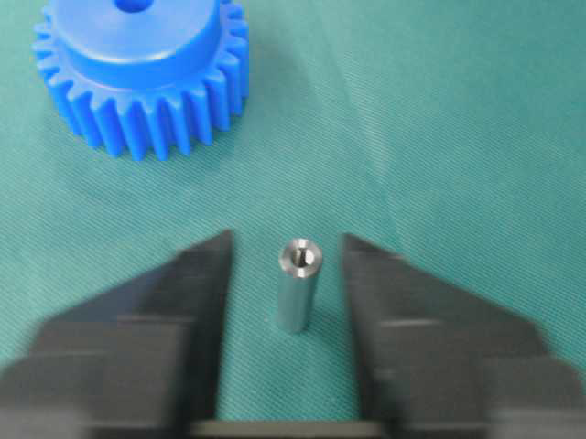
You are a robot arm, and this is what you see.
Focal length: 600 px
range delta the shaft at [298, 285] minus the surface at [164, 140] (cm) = -6
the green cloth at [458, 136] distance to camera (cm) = 24
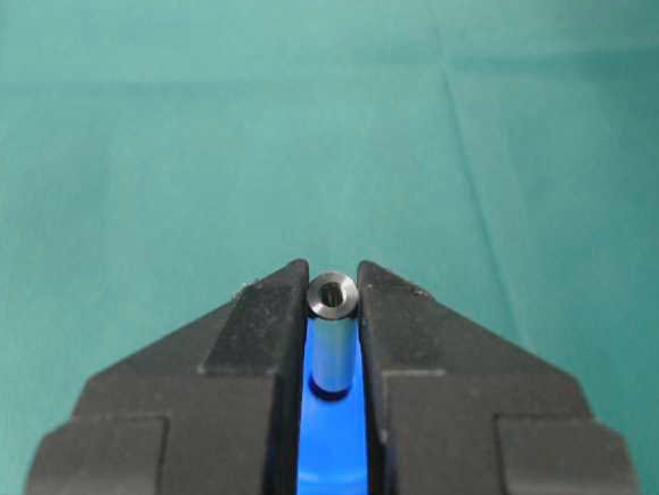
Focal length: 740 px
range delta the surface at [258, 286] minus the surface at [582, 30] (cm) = -25
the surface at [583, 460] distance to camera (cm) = 8
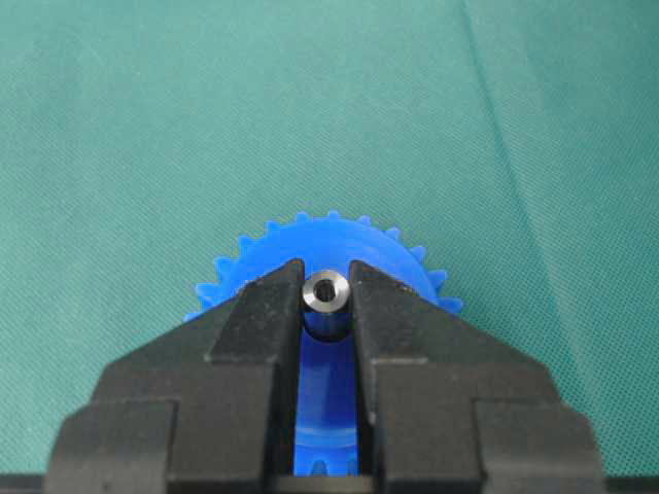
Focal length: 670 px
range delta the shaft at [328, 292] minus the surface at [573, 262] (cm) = -8
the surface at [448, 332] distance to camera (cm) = 11
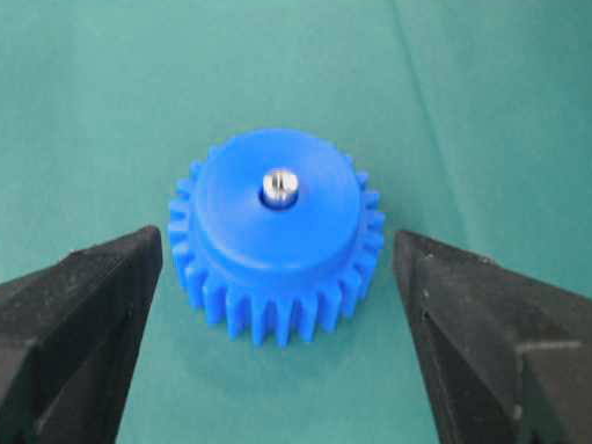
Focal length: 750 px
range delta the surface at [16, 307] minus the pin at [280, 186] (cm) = -15
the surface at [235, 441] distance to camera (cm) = 26
